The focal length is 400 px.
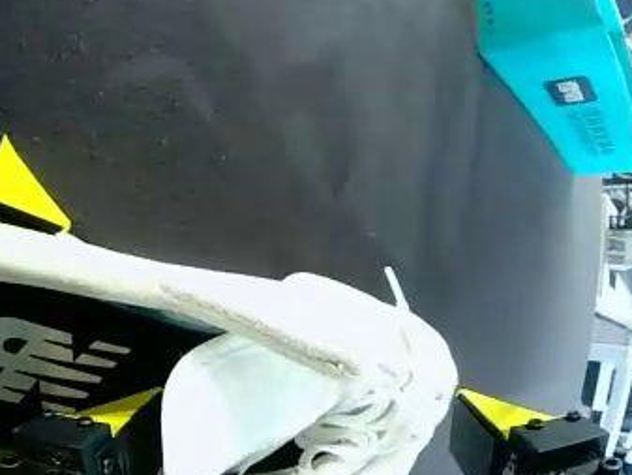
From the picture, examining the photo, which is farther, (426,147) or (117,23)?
(426,147)

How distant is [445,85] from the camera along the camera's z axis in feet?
1.001

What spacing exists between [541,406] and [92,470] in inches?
24.36

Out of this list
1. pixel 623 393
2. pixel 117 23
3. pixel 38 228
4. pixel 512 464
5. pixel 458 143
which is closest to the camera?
pixel 512 464

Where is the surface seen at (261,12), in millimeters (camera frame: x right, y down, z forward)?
(-30, -128, 196)

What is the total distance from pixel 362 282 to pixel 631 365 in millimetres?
1958

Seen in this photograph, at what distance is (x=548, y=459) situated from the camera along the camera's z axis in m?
0.062

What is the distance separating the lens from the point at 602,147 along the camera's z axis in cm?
44.4

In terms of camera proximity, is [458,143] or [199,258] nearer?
[199,258]

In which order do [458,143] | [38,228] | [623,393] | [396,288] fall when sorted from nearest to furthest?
1. [38,228]
2. [396,288]
3. [458,143]
4. [623,393]

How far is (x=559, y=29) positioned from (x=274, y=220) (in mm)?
314

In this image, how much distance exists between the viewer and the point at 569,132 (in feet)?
1.442

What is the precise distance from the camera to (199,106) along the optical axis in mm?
176

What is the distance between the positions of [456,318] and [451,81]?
203 mm

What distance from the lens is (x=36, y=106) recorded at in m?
0.128

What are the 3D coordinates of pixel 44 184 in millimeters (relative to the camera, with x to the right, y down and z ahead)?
(-111, -23, 132)

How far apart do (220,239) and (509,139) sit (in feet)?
1.114

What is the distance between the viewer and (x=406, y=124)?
271 millimetres

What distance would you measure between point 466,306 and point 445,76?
0.657 feet

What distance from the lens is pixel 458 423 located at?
4.17 inches

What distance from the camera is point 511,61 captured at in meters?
0.343

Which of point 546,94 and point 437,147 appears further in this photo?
point 546,94

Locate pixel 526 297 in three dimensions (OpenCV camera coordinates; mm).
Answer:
(247, 68, 414)
